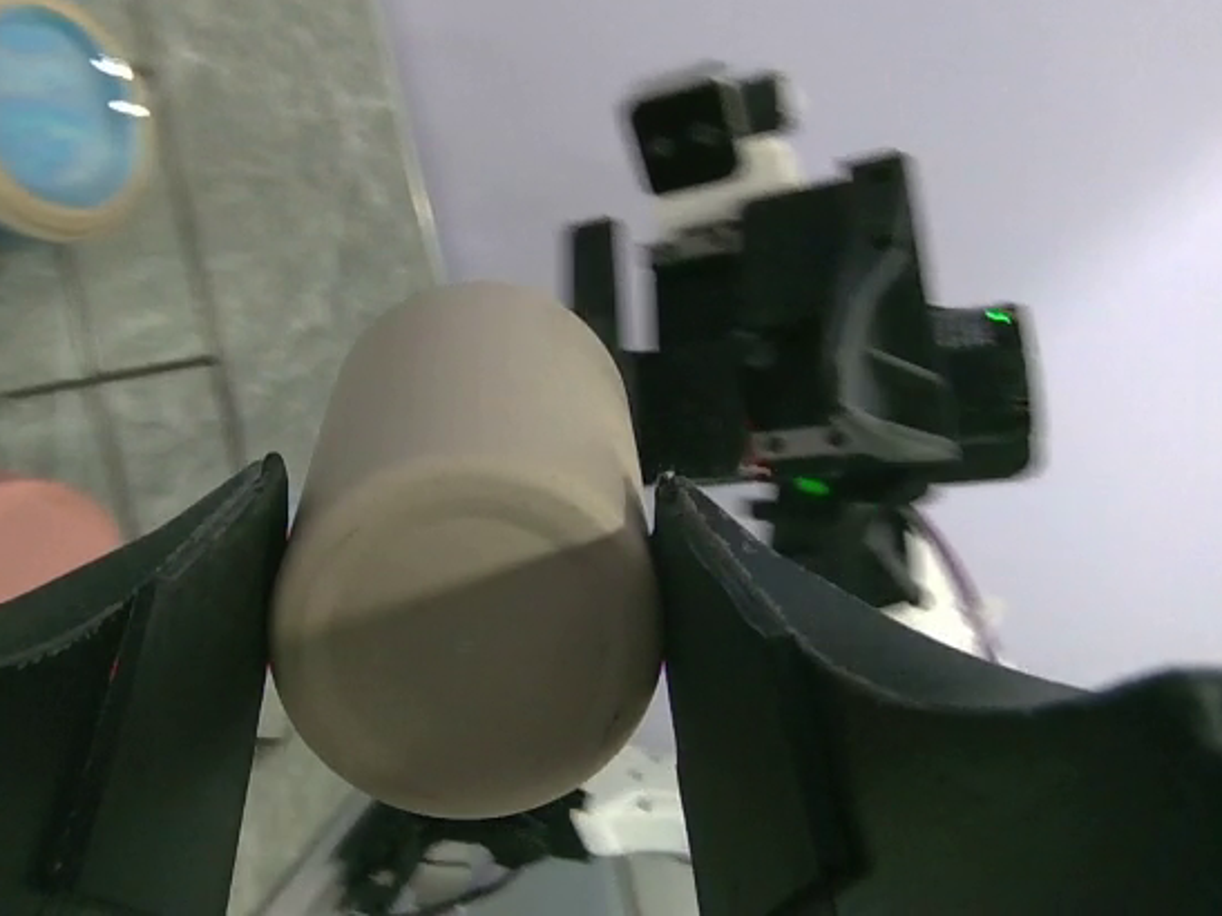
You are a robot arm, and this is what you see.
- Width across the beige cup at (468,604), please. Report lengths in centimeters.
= 5.1
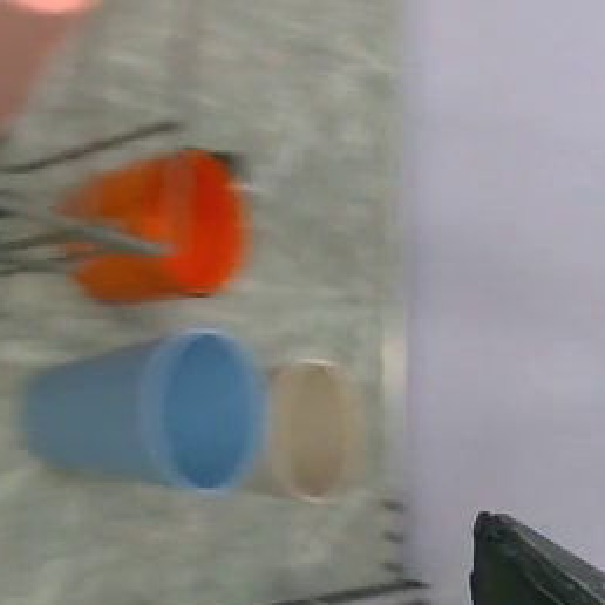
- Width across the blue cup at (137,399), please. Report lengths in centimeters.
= 7.1
